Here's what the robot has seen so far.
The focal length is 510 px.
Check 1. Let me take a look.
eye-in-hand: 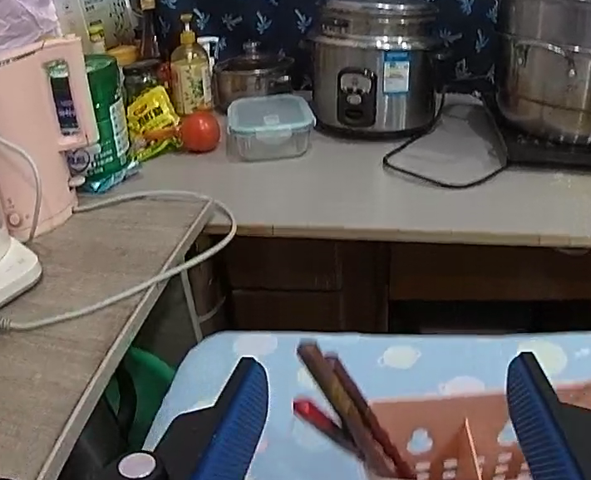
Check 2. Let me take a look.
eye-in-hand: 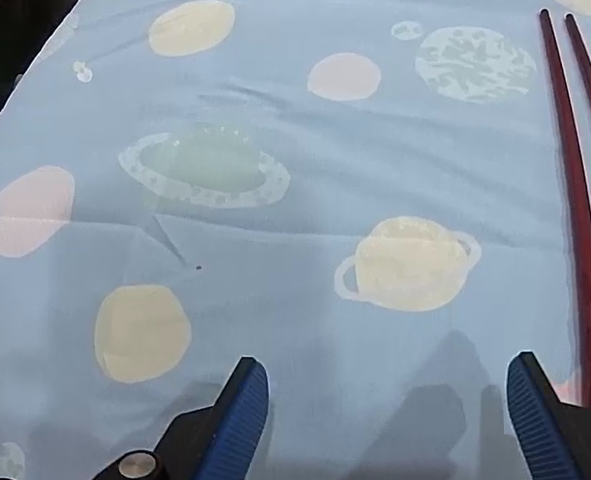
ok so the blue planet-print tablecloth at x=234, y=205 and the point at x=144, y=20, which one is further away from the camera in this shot point at x=144, y=20
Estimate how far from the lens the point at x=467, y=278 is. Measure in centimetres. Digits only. 14.9
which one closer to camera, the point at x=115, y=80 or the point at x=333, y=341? point at x=333, y=341
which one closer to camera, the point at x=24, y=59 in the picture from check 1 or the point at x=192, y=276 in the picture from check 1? point at x=24, y=59 in the picture from check 1
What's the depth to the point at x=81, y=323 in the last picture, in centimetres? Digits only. 16.4
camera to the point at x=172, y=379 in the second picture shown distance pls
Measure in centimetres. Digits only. 14.9
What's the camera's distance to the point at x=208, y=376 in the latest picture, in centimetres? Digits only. 14.8
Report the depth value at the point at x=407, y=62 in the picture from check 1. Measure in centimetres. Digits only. 83.7
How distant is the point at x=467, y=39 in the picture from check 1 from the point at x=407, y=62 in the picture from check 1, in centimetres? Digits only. 32.8
